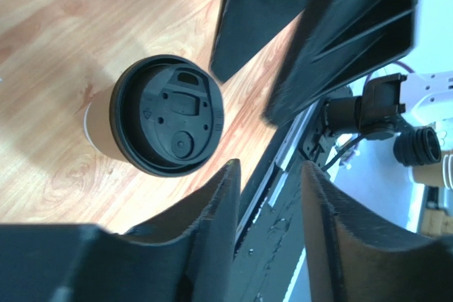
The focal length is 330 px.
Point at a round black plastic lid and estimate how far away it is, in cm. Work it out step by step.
Position in the image: (166, 101)
Edge pixels: (167, 55), (167, 176)
Span in the image = 176 − 55 = 121 px
Actual span ≈ 8.5 cm
Depth = focal length × actual span / span in the image = 330 × 8.5 / 121 = 23.2 cm
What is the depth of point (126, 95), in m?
0.21
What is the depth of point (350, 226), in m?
0.08
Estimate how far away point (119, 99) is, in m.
0.20
